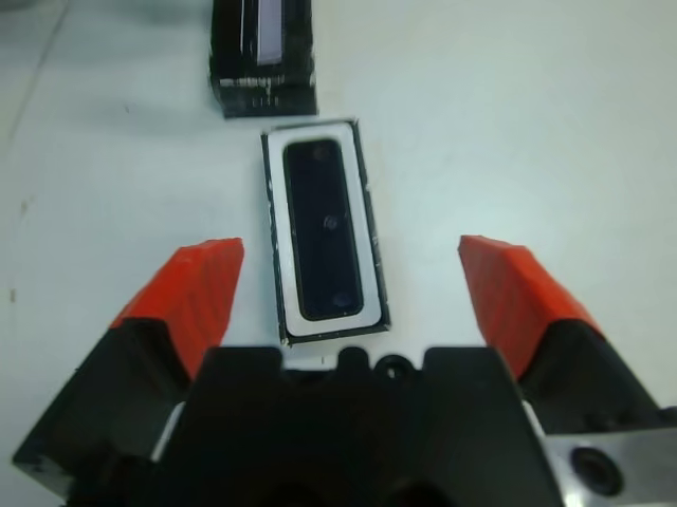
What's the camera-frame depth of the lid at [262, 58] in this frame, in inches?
6.2 in.
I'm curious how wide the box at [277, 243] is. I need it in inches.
1.9 in.
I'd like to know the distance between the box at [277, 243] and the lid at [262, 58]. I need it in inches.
3.7 in.
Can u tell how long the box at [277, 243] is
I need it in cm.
10.3 cm.
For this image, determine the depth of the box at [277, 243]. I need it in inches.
5.7 in.
